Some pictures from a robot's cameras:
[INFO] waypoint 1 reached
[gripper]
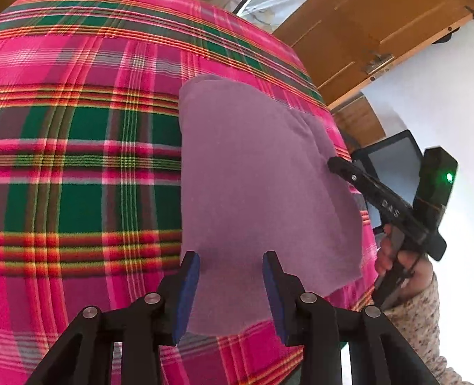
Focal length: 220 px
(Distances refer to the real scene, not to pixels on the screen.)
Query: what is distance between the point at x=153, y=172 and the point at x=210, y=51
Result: ~24.0 cm
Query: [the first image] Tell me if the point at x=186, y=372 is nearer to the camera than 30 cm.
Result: yes
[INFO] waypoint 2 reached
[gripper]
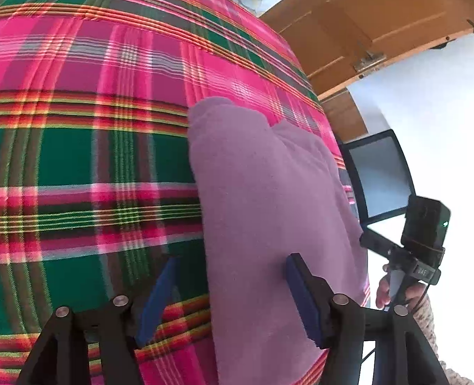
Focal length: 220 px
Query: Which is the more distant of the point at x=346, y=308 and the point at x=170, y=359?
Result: the point at x=170, y=359
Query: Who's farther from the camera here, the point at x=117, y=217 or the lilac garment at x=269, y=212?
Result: the lilac garment at x=269, y=212
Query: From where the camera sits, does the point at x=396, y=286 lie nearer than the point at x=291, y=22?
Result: yes
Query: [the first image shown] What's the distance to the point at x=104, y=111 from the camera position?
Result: ~16.2 cm
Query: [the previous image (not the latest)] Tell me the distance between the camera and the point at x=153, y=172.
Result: ~17.2 cm
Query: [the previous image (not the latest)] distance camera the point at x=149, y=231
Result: ~15.3 cm
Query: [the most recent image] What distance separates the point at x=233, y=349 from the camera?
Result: ~10.9 cm
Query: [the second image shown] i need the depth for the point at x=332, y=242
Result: ~16.0 cm
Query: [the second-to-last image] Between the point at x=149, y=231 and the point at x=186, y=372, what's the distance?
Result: ~11.6 cm
